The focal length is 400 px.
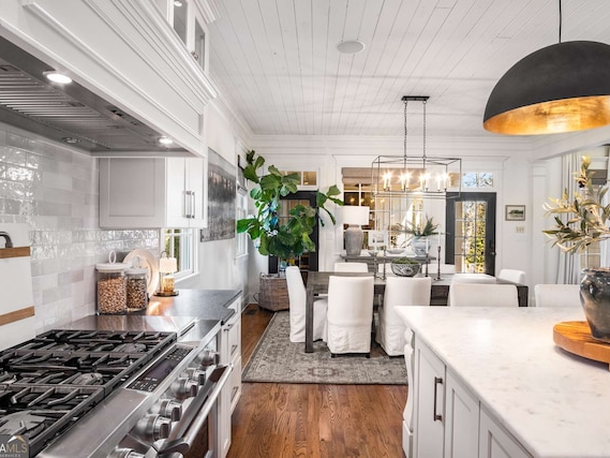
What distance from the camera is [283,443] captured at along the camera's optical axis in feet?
8.35

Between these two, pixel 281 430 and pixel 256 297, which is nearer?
pixel 281 430

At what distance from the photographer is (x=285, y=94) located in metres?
4.73

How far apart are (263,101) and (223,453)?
3.98 meters

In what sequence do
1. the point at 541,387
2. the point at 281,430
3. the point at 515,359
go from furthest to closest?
the point at 281,430, the point at 515,359, the point at 541,387

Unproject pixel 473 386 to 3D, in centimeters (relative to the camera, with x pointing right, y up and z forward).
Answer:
(52, -49, 125)

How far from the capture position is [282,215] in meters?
7.06

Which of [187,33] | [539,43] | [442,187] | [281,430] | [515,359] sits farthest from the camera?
[442,187]

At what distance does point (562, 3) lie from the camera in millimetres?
2691

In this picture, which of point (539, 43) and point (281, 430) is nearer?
point (281, 430)

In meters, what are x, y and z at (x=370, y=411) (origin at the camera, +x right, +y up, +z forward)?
(0.49, -1.36, 3.01)

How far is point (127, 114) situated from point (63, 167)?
707 mm

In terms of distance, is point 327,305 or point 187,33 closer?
point 187,33

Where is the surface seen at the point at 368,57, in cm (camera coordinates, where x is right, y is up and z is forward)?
(57, 154, 362)

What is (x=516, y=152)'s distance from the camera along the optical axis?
272 inches

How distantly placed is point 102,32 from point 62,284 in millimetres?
1189

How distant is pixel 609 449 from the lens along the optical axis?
89 centimetres

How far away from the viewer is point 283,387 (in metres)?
3.39

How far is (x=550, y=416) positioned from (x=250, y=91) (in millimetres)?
4326

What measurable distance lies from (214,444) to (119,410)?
1.12m

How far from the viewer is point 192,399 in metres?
1.44

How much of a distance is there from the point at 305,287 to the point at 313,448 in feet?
8.44

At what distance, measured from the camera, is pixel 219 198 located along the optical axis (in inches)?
185
